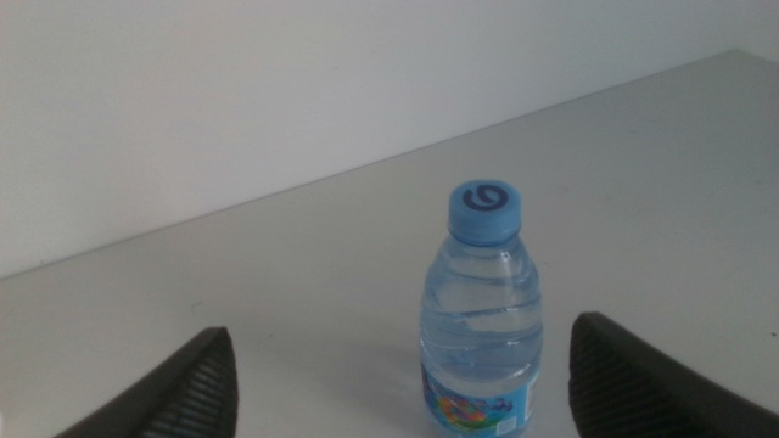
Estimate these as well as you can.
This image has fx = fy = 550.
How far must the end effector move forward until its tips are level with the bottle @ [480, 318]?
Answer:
around 12.8 cm
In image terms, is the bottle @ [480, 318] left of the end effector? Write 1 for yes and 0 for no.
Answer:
0
